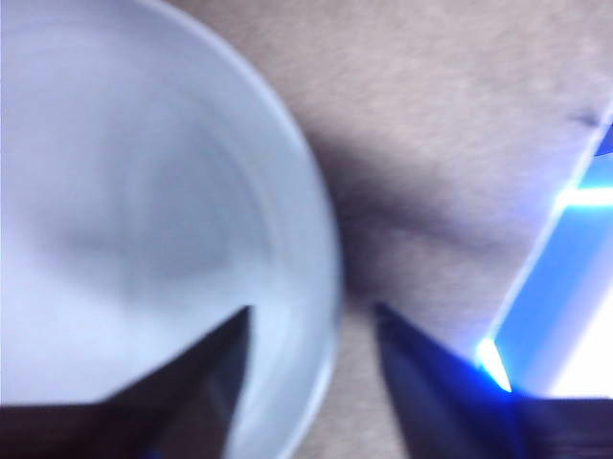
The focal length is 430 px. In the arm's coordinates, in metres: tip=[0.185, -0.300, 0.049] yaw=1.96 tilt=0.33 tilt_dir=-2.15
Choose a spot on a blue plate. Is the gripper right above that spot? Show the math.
Blue plate: pixel (125, 191)
Spot straight below the gripper: (336, 300)
Error right in the image: about -0.079 m
Error up in the image: about 0.041 m
Image right, in the arm's axes = (cos(yaw), sin(yaw)) = (cos(1.96), sin(1.96)) = (-0.379, 0.925)
Image up, in the arm's axes = (-sin(yaw), cos(yaw)) = (-0.925, -0.379)
Move = error right * image right + error up * image up = -0.079 * (-0.379, 0.925) + 0.041 * (-0.925, -0.379) = (-0.008, -0.089) m
Goal = tip + move = (0.185, -0.300) + (-0.008, -0.089) = (0.177, -0.389) m
Distance to move = sqrt((-0.008)^2 + (-0.089)^2) = 0.089 m
Lined up (within 0.02 m)? 0.089 >= 0.02, so no
